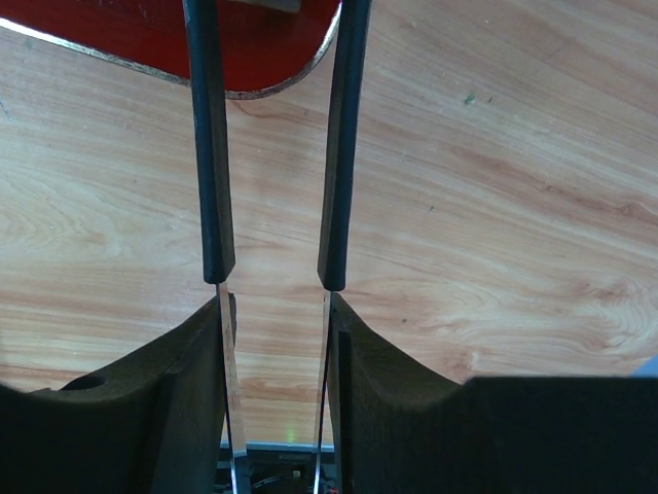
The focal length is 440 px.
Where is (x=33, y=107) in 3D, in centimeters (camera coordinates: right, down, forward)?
(-10.6, -5.0, 15.0)

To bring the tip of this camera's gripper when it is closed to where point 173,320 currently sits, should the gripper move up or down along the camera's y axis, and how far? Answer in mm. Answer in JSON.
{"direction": "down", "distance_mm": 21}

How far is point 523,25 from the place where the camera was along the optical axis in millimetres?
168

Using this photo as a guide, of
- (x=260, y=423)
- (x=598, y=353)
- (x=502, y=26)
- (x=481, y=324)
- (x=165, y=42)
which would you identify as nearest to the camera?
(x=165, y=42)

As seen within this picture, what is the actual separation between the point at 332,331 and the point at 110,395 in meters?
0.062

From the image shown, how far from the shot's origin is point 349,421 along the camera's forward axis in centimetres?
8.1

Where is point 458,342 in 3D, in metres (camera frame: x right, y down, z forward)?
(0.084, 0.062, 0.295)

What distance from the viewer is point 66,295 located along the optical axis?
208 millimetres

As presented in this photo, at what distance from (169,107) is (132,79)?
0.016 m

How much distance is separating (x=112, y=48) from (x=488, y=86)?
5.51 inches

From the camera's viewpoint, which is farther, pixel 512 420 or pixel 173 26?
pixel 173 26

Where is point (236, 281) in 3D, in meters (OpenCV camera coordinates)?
(-0.047, 0.018, 0.224)

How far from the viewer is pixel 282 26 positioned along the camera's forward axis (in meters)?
0.143

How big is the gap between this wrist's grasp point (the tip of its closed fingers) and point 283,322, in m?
0.106

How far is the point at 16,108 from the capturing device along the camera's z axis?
5.86 inches

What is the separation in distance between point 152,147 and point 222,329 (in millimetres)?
89

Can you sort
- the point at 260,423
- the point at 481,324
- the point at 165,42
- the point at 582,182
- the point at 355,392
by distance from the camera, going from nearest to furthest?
the point at 355,392 < the point at 165,42 < the point at 582,182 < the point at 481,324 < the point at 260,423

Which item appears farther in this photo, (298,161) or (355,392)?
(298,161)

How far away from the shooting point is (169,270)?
0.690 feet

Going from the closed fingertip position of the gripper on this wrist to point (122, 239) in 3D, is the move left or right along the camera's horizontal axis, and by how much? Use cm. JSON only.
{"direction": "left", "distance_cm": 7.6}

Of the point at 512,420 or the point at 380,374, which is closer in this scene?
the point at 512,420

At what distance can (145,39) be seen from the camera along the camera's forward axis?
0.137m

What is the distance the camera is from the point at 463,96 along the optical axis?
0.596ft

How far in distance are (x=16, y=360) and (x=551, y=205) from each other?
0.972 feet

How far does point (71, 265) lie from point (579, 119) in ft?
0.781

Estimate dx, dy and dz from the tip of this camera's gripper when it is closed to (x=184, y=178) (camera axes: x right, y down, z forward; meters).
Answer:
(-0.043, -0.047, 0.032)

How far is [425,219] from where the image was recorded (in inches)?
8.71
